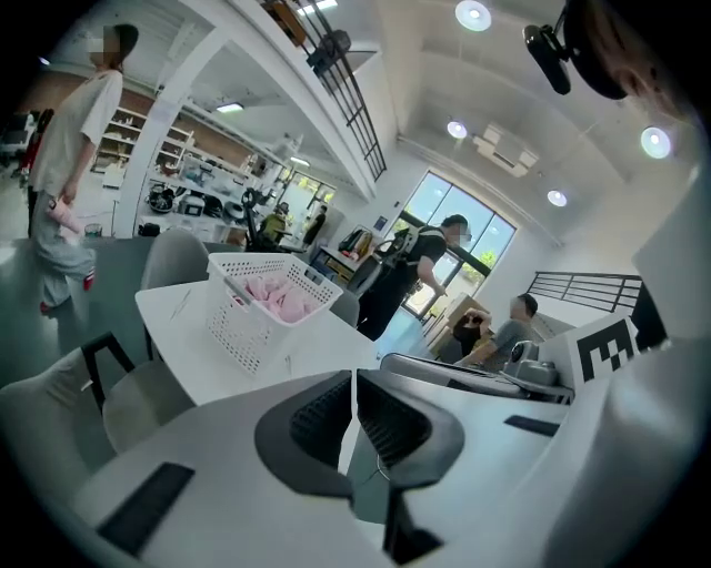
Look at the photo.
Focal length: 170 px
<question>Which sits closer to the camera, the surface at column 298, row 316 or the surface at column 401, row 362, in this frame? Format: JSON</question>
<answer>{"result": "surface at column 401, row 362"}</answer>
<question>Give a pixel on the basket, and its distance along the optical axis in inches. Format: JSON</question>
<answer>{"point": [240, 322], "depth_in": 11.9}</answer>
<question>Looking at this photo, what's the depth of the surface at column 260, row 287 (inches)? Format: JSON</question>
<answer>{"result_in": 18.2}</answer>
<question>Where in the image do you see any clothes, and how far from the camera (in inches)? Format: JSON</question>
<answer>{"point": [278, 295], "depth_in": 20.6}</answer>
